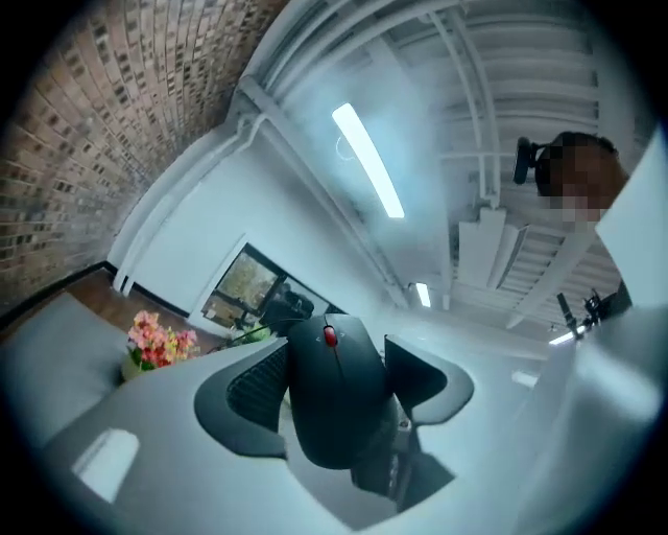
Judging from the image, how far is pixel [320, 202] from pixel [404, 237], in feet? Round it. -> A straight line from pixel [320, 202] to pixel [404, 237] would be 5 feet long.
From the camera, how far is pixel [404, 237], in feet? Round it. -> The distance between the lens and pixel [404, 237] is 9 feet.
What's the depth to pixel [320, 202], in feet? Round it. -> Pixel [320, 202] lies at roughly 7 feet from the camera.
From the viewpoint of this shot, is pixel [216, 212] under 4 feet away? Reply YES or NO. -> NO.
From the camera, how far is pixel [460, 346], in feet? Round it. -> Pixel [460, 346] is at a depth of 10 feet.
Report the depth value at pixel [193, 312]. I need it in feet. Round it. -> From the viewpoint of this photo, pixel [193, 312] is 5 feet away.
